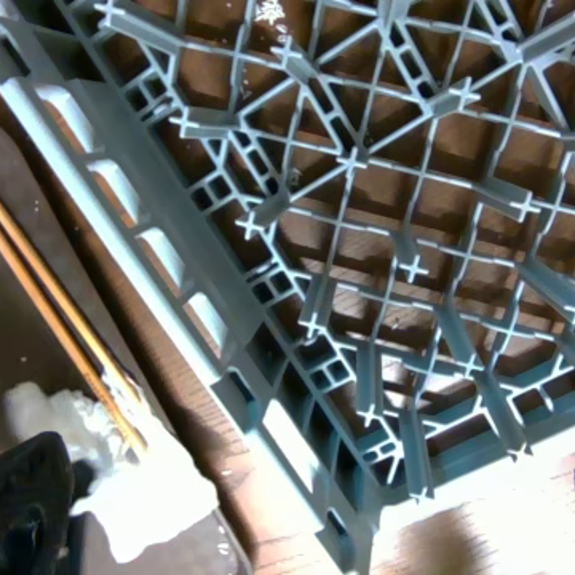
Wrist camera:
Please estimate how far the wooden chopstick at 3,216 lies ahead of the gripper tips along its pointing axis. (Unit: centimetres)
24.6

Looking at the gripper, is the wooden chopstick at 3,216 off to its left or its right?
left

